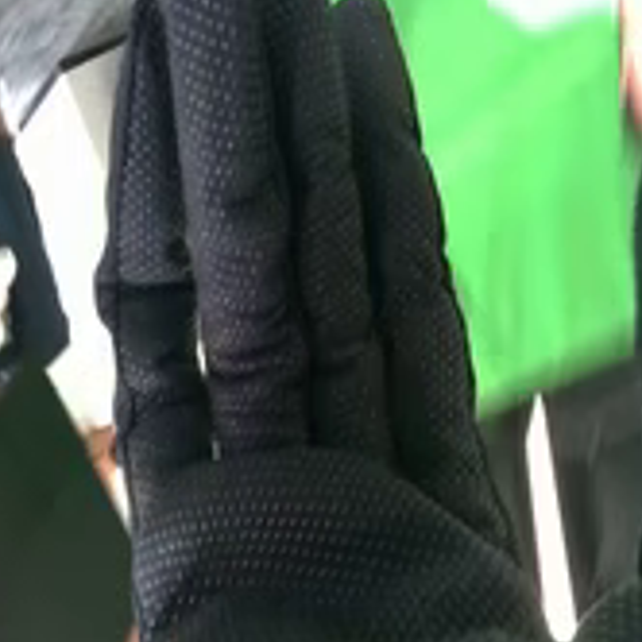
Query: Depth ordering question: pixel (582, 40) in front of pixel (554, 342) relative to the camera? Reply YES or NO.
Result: YES.
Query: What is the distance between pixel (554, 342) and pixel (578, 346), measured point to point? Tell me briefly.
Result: Measured point to point, pixel (554, 342) and pixel (578, 346) are 0.06 metres apart.
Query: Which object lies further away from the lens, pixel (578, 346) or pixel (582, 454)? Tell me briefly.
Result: Of the pair pixel (578, 346) and pixel (582, 454), the one farther out is pixel (582, 454).
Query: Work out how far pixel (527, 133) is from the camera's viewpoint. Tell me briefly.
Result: The camera sees pixel (527, 133) at a depth of 1.23 metres.
